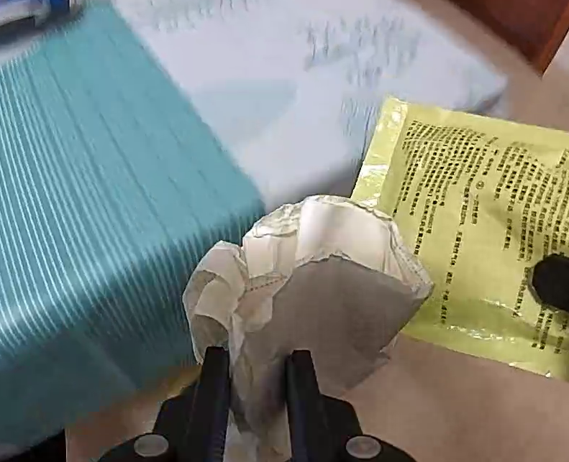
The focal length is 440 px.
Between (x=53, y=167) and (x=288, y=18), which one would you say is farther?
(x=288, y=18)

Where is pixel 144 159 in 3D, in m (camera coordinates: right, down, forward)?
(-0.089, -0.046, 0.272)

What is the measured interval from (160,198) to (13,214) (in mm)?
97

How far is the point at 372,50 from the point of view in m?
0.368

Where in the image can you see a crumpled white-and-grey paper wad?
(316, 294)

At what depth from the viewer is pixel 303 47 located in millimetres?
356

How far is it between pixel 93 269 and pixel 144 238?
0.110 ft

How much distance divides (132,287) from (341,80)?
0.730 feet

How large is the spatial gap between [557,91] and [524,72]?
0.199 metres

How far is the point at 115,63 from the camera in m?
0.321

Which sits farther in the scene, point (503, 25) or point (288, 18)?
point (503, 25)

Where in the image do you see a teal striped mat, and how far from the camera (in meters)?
(42, 194), 0.250 meters

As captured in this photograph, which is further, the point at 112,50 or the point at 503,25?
the point at 503,25

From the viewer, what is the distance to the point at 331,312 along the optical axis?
0.131 metres

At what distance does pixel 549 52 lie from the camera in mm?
1791

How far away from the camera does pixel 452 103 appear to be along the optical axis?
1.123 feet

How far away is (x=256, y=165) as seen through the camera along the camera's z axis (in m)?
0.279

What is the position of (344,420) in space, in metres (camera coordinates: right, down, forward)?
(0.014, 0.041, 0.090)

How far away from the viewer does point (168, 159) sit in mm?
274

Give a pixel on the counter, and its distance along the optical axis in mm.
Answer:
(201, 29), 357 mm
